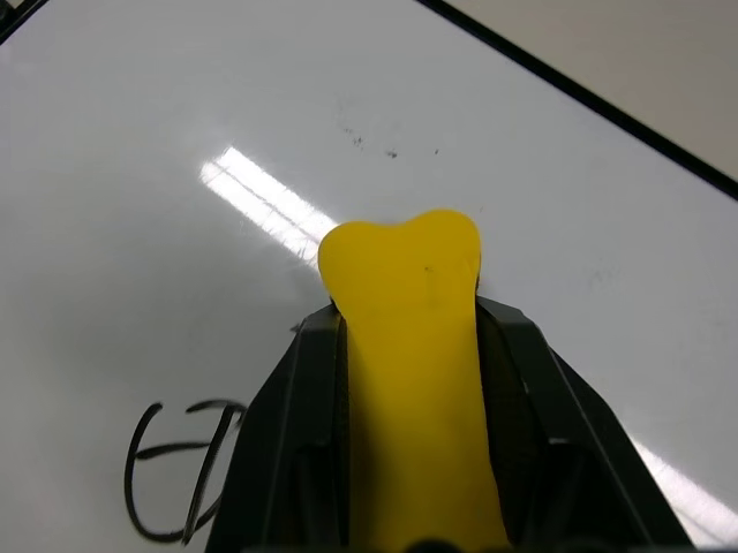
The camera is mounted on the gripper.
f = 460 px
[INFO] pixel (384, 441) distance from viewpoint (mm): 83
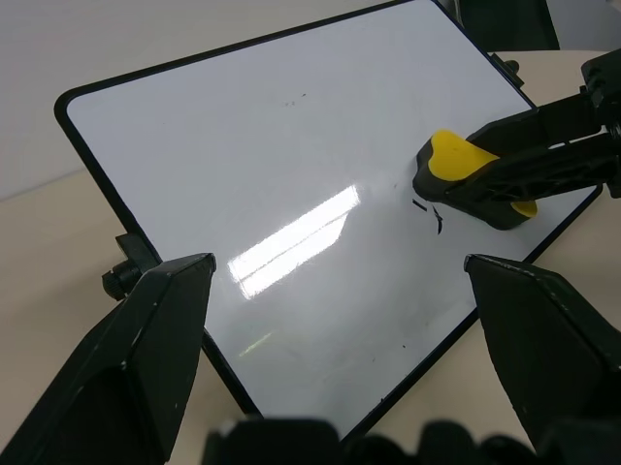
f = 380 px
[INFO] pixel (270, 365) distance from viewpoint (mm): 158
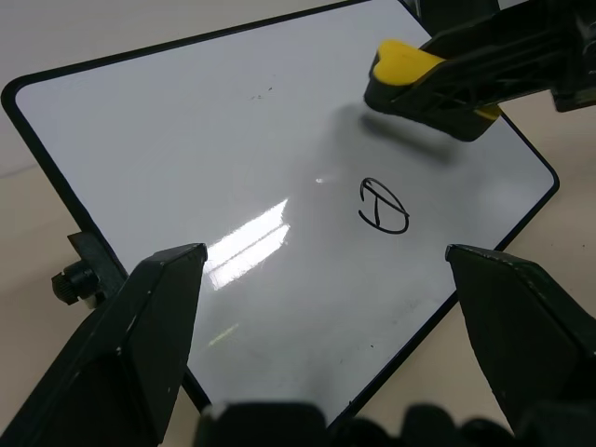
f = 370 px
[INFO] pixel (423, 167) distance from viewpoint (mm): 226
